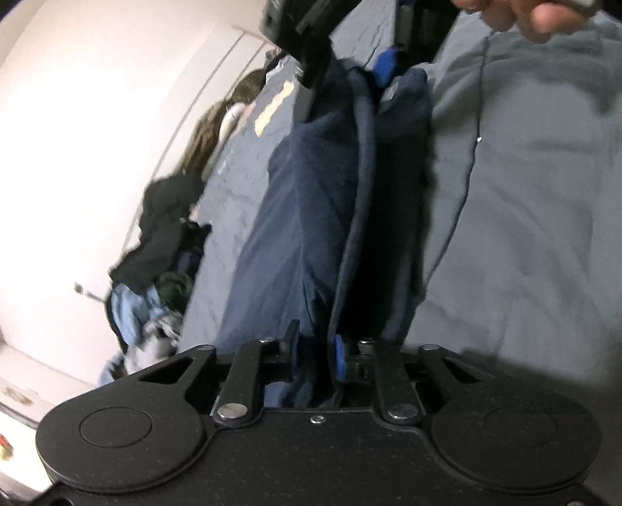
Query: How far is the spot at pixel <269, 218> from where the picture was taken? (Unit: cm) A rough figure will do. Reply in plain English.
Result: The camera is 31 cm from the spot at pixel <269, 218>.
Query: For this image, determine the depth of the spot at pixel <223, 399>. (Unit: cm) A rough figure will do. Reply in plain English.
Result: Estimated at 7 cm.
Query: Give me the depth of the spot at pixel <148, 320>. (Unit: cm) A rough figure will do. Reply in plain English.
Result: 62 cm or so.
Query: What distance is the spot at pixel <74, 254> from the camera at? (Unit: cm) A rough figure will do. Reply in plain English.
Result: Close to 144 cm.
